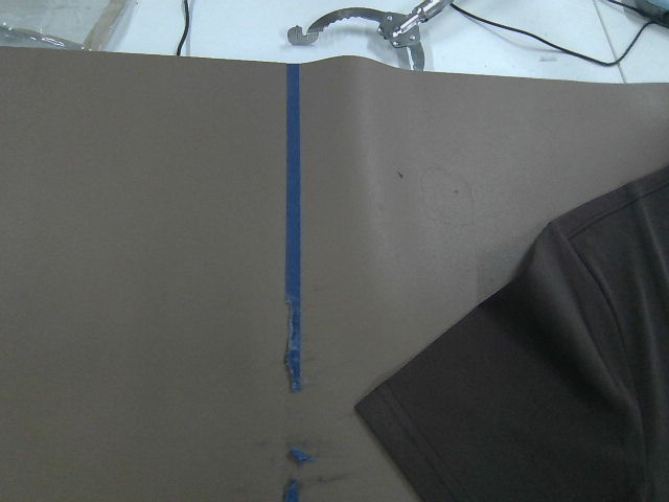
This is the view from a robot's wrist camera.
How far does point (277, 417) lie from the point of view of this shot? 279mm
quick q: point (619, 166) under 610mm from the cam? yes
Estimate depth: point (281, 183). 345mm
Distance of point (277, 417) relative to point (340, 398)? 38mm
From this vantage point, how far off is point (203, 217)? 326mm
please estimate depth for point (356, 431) 282mm
